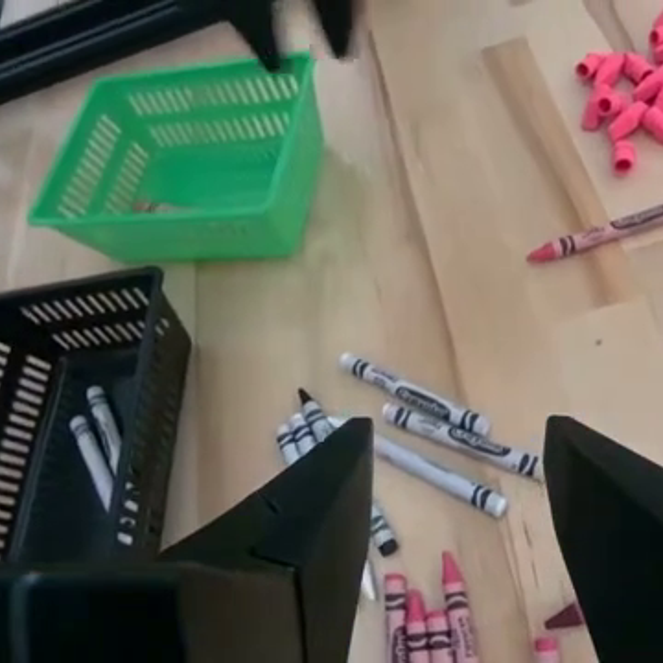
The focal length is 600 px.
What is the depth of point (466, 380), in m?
0.283
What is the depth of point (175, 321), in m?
0.307
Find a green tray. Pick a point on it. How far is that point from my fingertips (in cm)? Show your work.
Where the fingertips would meet: pixel (466, 438), depth ≈ 10.9 cm
Green tray: pixel (183, 157), depth ≈ 40.0 cm
Forward = object depth - fingertip depth = 40.0 - 10.9 = 29.1 cm
Right of the fingertips ≈ -16.2 cm
Down from the fingertips ≈ -13.9 cm
Total distance = √(forward² + right² + down²) = √(29.1² + (-16.2)² + (-13.9)²) = 36.1 cm
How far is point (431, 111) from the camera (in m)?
0.367
